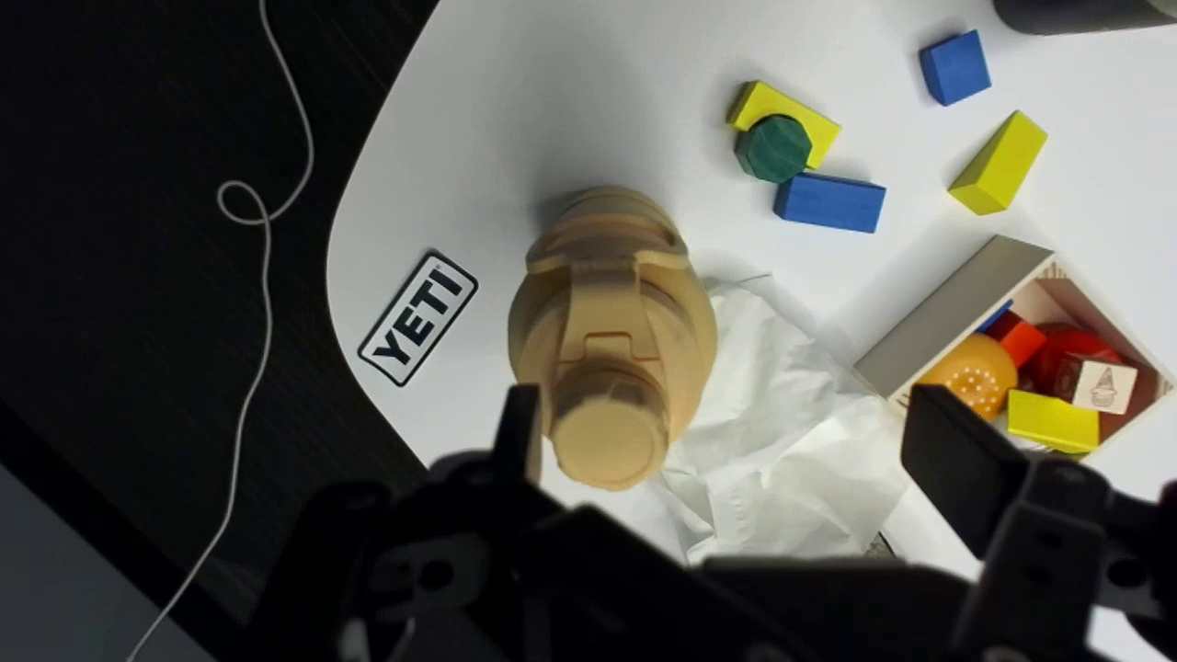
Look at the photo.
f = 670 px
> How far does the green block at [774, 145] lie from the point of view of this shot? Tell me briefly.
Roughly 40.6 centimeters.
> Could a parallel gripper set to 2.1 centimeters close around the green block at [774, 145]? Return a boolean.
false
> Depth reading at the yellow block at [987, 185]? Tell me briefly.
Depth: 42.9 centimeters.
> Compared to 8.4 centimeters, is the YETI sticker at [439, 288] wider? Return a boolean.
false
> Quick one: is the blue block at [819, 200] under 1 centimeter wide? Return a boolean.
false
> The blue block at [819, 200], length end to end? Tell me briefly.
It's about 6.4 centimeters long.
